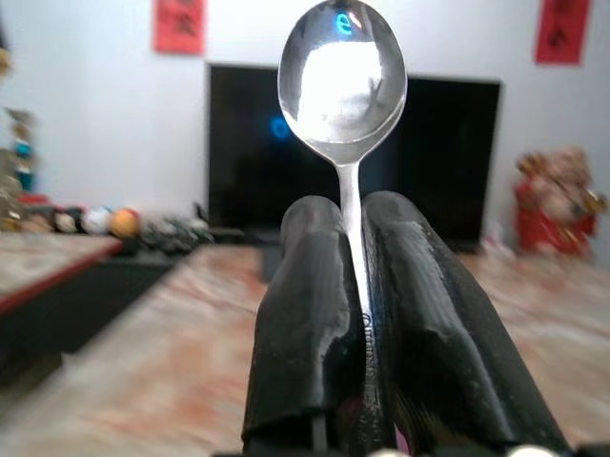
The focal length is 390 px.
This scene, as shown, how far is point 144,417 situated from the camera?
1.052 feet

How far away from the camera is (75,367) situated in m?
0.391

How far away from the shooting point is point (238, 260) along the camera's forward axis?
0.801 m

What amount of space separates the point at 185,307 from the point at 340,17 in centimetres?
49.9

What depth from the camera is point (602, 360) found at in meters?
0.439

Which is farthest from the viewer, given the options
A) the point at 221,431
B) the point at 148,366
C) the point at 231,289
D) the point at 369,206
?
the point at 231,289

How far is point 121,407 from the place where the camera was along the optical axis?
33.1cm

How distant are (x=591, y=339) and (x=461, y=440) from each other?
0.561m

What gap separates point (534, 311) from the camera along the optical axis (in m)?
0.573

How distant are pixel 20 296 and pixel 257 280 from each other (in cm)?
35.9

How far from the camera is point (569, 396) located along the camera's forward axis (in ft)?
1.211

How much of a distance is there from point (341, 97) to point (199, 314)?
1.519ft

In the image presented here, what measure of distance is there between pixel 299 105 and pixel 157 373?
0.356m

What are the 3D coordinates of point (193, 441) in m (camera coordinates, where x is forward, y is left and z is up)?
(0.295, 0.085, -0.169)

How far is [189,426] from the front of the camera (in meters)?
0.312

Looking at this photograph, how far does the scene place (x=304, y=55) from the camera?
0.117 metres

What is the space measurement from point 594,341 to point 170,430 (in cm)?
51.1

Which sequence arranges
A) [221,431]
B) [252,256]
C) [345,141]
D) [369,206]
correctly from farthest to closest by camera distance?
[252,256] → [221,431] → [345,141] → [369,206]

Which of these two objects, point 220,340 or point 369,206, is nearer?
point 369,206

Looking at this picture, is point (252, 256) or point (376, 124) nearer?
point (376, 124)

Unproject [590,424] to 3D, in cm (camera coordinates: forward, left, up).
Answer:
(33.0, -24.9, -17.4)

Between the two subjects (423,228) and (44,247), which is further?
(44,247)

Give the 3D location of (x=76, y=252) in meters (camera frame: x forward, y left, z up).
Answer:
(0.823, 0.488, -0.063)
